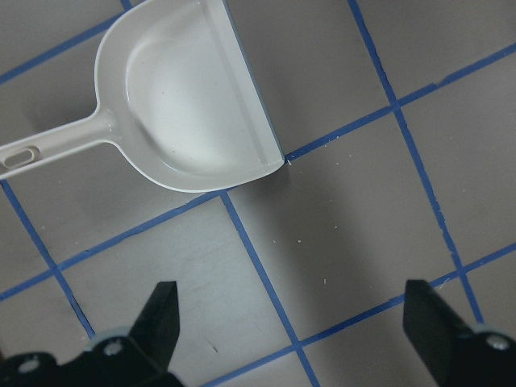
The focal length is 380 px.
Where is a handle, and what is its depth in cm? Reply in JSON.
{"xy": [38, 149], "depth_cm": 39.2}
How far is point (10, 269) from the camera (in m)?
0.486
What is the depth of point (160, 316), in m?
0.118
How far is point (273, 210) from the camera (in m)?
0.483
